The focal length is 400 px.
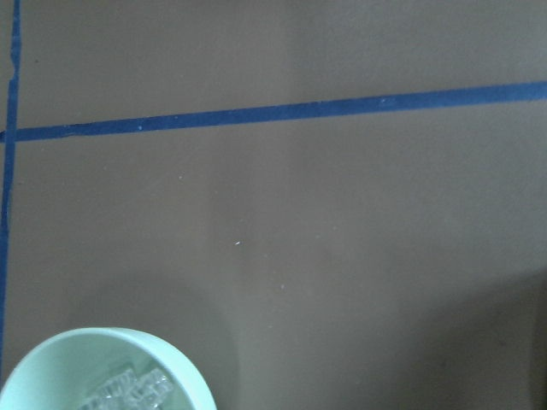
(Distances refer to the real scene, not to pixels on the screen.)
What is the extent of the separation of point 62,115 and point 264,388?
0.242 meters

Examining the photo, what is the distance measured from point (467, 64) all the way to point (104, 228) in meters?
0.259

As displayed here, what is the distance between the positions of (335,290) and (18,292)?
0.235 metres

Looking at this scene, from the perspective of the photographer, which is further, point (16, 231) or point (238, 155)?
point (16, 231)

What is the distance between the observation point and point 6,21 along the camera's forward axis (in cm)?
31.7

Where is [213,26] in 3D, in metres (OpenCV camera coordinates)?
(-0.042, -0.122, 0.272)

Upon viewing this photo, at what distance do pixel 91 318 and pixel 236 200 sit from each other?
5.27 inches

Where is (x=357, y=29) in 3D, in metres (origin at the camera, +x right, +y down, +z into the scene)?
(0.052, -0.110, 0.248)

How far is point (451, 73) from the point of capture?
0.233 metres

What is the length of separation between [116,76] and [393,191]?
0.693 feet

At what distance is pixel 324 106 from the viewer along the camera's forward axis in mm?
250

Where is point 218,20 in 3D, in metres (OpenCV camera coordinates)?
(-0.039, -0.126, 0.272)

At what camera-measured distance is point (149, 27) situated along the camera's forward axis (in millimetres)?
284

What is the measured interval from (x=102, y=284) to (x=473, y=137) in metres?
0.259

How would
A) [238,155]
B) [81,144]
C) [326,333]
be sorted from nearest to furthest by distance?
[326,333], [238,155], [81,144]

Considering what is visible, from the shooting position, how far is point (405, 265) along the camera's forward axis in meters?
0.231

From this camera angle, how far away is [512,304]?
0.217 meters

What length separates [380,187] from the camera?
0.781ft

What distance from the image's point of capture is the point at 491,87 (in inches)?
8.95

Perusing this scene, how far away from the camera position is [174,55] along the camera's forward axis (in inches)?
10.94

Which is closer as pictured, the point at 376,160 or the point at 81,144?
the point at 376,160

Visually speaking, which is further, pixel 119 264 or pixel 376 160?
pixel 119 264

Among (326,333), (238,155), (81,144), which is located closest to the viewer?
(326,333)
